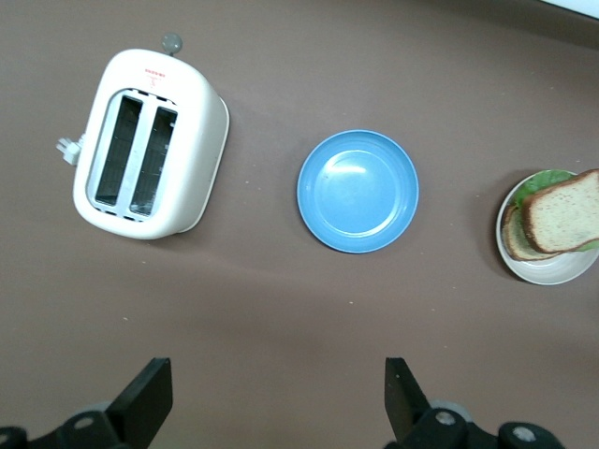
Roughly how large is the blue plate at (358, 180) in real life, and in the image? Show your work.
Actual span ≈ 19.7 cm
Opposite edges: (358, 130), (358, 253)
Span in the image = 253 - 130 = 123 px
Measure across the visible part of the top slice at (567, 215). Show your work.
Actual span ≈ 10.6 cm
Opposite edges: (555, 185), (580, 246)
Span in the image = √((580 - 555)² + (246 - 185)²) = 66 px
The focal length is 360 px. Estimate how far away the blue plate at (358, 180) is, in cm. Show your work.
Distance from the camera = focal length × actual span / span in the image = 360 × 19.7 / 123 = 57.7 cm
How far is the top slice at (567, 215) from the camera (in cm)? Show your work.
Distance from the camera = focal length × actual span / span in the image = 360 × 10.6 / 66 = 57.8 cm
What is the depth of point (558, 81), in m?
0.612
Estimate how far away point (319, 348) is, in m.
0.628
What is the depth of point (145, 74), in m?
0.411
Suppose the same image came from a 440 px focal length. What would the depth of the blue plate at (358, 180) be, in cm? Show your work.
Distance from the camera = focal length × actual span / span in the image = 440 × 19.7 / 123 = 70.5 cm
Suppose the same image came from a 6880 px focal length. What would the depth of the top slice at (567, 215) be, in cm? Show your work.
Distance from the camera = focal length × actual span / span in the image = 6880 × 10.6 / 66 = 1105.0 cm
